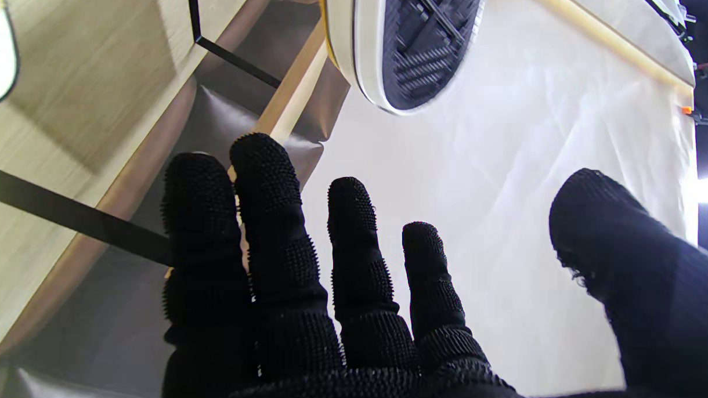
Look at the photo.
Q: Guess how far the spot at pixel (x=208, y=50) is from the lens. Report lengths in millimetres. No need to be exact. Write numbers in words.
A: four hundred forty-six millimetres
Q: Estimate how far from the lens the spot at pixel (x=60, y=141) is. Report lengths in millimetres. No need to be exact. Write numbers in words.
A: two hundred eighty-six millimetres
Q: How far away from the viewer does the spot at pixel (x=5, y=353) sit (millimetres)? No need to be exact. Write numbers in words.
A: three hundred forty-seven millimetres
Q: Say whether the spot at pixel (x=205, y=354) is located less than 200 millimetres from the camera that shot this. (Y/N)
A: Y
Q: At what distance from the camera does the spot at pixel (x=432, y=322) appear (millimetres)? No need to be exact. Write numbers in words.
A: one hundred sixteen millimetres
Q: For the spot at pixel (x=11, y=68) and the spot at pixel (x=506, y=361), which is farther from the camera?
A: the spot at pixel (x=506, y=361)
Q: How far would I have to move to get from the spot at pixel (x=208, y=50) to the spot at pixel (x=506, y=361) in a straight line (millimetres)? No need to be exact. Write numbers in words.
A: six hundred fifty-two millimetres
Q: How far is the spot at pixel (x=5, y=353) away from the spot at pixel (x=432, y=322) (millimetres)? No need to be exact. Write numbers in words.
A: four hundred eighty-six millimetres
